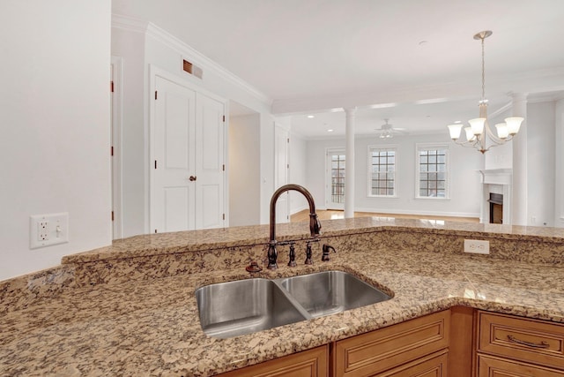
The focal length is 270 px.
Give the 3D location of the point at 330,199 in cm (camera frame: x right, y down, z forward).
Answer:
(180, 39, 1002)

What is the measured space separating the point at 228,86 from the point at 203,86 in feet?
1.82

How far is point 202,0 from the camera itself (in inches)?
89.0

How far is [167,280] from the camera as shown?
45.3 inches

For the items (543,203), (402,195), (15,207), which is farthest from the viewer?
(402,195)

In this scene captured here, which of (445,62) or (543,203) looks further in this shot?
(543,203)

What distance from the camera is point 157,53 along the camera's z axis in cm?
277

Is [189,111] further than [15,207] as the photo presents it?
Yes

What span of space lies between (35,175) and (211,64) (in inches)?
117

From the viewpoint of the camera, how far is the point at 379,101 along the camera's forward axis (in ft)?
14.7

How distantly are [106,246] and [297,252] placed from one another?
900mm

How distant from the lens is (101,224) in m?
1.17

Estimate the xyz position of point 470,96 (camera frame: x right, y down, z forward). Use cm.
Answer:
(278, -136, 403)

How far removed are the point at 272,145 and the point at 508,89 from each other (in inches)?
144

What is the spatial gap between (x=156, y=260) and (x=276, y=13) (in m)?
2.31

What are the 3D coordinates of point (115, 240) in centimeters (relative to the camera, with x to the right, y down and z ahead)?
(-81, 25, 133)

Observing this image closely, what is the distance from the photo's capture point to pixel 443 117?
642cm

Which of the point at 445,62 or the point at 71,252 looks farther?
the point at 445,62

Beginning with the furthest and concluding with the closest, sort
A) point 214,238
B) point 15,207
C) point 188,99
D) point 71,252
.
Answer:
point 188,99, point 214,238, point 71,252, point 15,207

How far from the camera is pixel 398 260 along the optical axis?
1.44 m

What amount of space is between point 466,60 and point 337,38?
1.75 metres

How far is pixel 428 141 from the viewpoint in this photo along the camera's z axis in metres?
8.55

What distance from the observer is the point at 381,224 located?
5.78 ft
